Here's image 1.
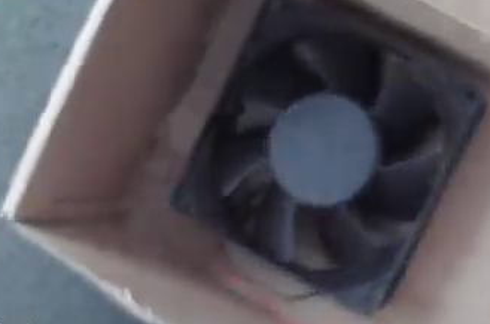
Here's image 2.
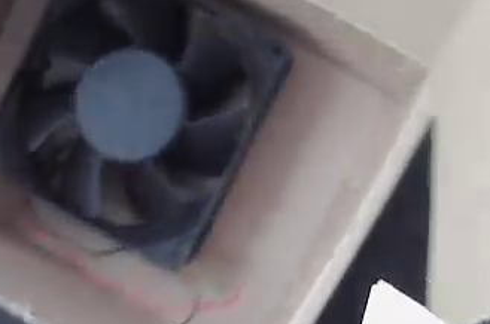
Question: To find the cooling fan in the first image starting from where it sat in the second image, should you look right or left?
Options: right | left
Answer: right

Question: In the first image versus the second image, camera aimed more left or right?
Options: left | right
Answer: left

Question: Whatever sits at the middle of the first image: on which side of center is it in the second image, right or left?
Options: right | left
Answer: left

